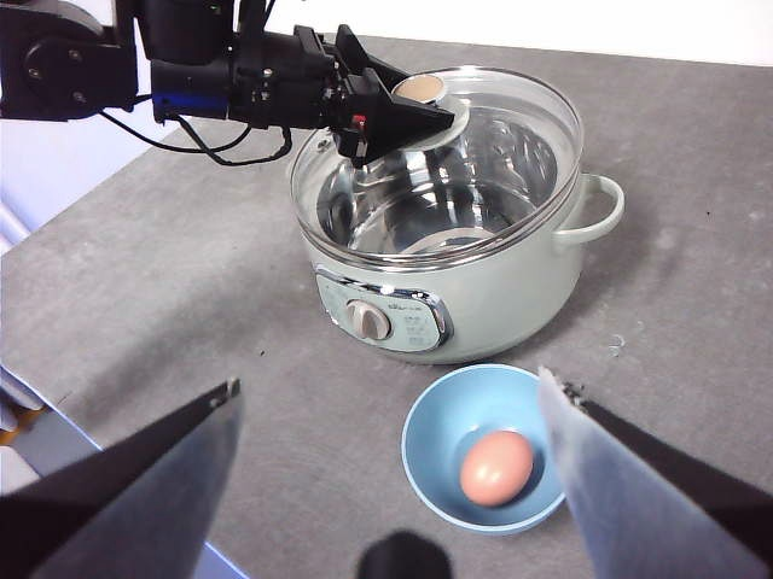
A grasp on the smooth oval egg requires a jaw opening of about 0.06m.
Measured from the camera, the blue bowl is 0.42m away.
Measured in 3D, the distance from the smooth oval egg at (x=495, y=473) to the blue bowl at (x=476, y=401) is 0.06m.
